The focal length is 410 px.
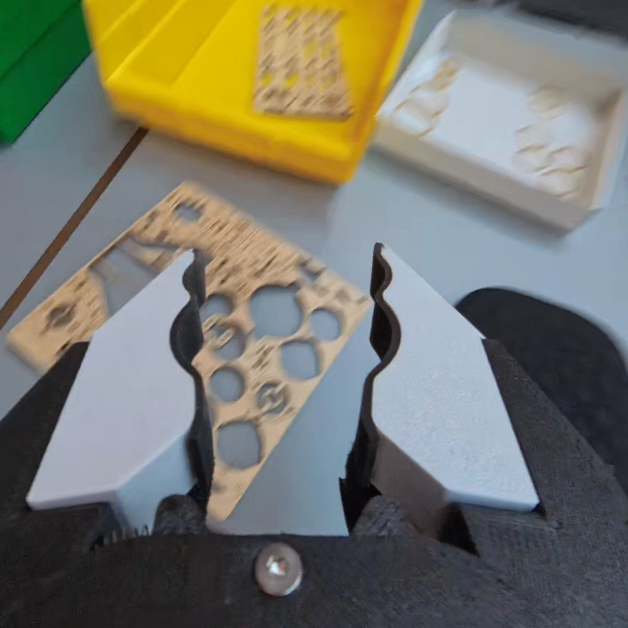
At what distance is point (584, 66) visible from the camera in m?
0.382

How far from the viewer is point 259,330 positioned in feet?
0.923

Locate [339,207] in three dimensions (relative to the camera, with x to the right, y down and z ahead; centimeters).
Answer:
(1.8, -9.1, 33.2)

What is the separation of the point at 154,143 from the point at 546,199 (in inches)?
12.79

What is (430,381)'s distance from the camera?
8.4cm

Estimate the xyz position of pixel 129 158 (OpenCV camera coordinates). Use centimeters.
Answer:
(-15.9, -13.4, 32.3)

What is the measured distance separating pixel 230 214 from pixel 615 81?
38.0 centimetres

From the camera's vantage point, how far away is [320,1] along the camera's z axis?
1.413 ft

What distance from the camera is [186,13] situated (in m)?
0.341

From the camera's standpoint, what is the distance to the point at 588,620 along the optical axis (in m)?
0.054

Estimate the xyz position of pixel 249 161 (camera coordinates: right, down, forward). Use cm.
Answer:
(-5.9, -13.5, 33.9)

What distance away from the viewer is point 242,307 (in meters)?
0.281

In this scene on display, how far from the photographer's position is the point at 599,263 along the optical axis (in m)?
0.340

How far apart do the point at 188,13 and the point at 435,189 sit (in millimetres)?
275

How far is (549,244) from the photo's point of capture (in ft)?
1.123

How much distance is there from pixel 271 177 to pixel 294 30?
195mm
